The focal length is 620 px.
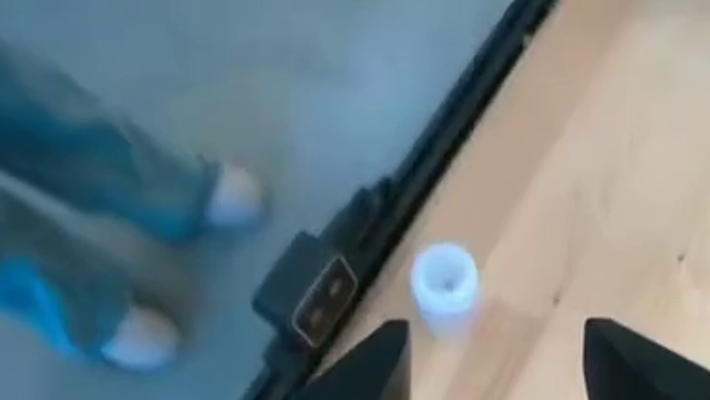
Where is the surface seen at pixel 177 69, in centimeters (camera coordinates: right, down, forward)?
(-43.2, -32.3, 163.5)

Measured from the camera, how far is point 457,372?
0.32 metres

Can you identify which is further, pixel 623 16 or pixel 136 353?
pixel 136 353

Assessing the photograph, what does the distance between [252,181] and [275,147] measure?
5.67 inches

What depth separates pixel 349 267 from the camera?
1.061 ft

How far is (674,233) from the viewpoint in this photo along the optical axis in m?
0.34

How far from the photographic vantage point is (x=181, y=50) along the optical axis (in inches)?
65.53

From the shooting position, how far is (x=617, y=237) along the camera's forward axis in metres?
0.34

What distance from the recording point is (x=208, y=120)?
1.54 metres

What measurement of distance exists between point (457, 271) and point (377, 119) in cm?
118.7

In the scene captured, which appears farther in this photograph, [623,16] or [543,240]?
[623,16]

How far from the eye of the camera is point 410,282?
35.3cm

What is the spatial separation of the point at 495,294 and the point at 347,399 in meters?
0.28

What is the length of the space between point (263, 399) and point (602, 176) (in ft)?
0.77

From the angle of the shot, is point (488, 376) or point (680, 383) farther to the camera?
point (488, 376)

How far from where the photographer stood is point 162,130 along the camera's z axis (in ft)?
5.08

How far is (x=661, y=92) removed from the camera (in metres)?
0.38

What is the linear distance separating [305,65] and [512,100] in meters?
1.22

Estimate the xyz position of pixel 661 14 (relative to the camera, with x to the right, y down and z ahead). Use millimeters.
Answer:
(213, -130, 409)

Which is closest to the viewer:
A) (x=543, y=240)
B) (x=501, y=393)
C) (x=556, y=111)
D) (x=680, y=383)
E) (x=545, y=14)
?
(x=680, y=383)

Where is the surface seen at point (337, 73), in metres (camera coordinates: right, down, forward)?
(-0.034, -0.306, 1.539)

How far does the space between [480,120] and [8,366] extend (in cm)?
121.0

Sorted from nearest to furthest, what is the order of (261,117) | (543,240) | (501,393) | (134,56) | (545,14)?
(501,393) < (543,240) < (545,14) < (261,117) < (134,56)
